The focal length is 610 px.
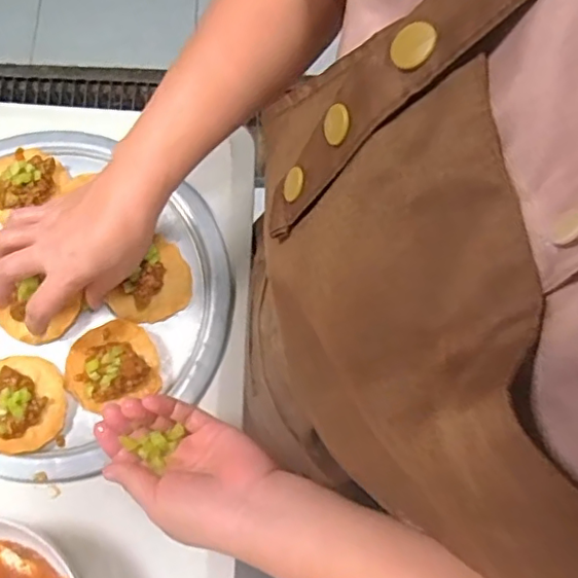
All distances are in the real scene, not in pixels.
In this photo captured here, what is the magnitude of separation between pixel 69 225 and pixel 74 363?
12.9cm

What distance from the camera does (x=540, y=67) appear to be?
0.634ft

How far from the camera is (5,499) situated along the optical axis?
0.46 meters

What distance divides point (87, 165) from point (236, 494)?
34.6 cm

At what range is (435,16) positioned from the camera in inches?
8.45

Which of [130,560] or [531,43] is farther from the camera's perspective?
[130,560]

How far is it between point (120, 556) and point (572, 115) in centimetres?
43.5

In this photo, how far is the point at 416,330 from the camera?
221 mm

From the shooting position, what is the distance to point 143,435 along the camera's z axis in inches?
16.69

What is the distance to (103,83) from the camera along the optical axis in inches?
60.64

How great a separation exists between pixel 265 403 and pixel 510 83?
28.5 centimetres

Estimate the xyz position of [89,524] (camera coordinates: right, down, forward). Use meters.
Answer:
(-0.161, 0.189, 0.464)

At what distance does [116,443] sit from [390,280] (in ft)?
0.91

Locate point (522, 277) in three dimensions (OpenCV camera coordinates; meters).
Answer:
(0.066, -0.003, 0.195)

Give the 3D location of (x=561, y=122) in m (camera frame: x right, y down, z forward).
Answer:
(0.075, -0.047, 0.192)

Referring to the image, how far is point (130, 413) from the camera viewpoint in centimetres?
41.1

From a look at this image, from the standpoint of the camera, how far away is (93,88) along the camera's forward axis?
1.53m

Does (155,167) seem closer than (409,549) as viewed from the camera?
No

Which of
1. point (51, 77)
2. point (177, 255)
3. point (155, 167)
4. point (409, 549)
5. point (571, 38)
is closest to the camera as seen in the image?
point (571, 38)

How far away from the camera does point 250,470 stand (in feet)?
1.21

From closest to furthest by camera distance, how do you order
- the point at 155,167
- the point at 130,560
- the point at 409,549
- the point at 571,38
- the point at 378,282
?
the point at 571,38 → the point at 378,282 → the point at 409,549 → the point at 155,167 → the point at 130,560

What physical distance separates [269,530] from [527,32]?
27.4 cm

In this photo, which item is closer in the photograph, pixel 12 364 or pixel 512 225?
pixel 512 225
